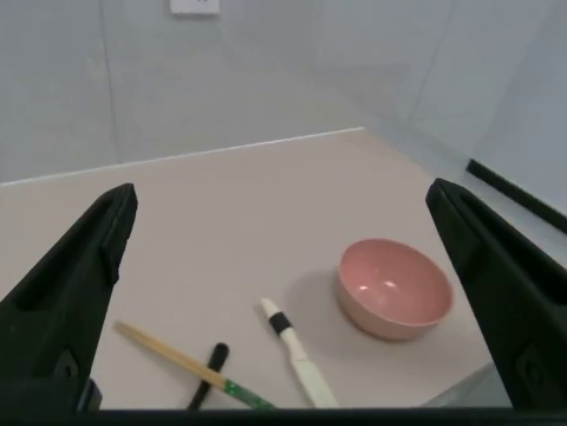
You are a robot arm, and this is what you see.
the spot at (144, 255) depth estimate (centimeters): 54
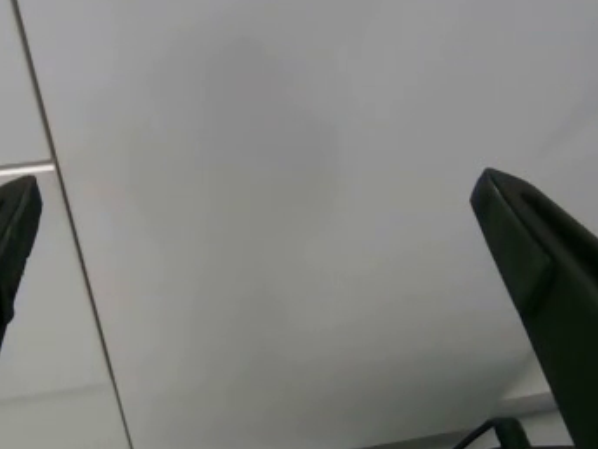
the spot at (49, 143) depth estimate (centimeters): 27
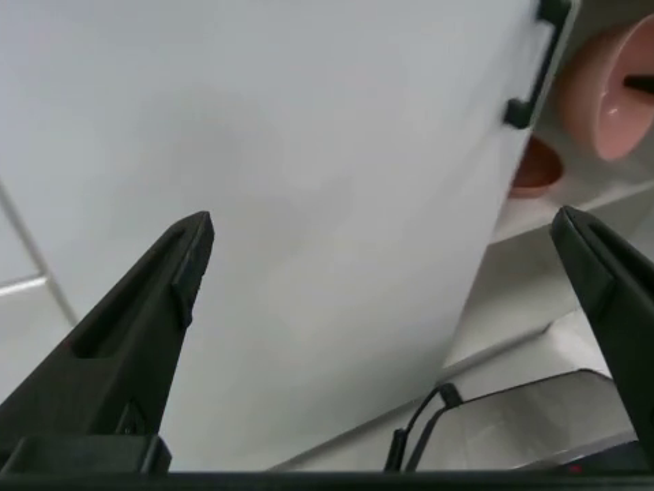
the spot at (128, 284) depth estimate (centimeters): 10
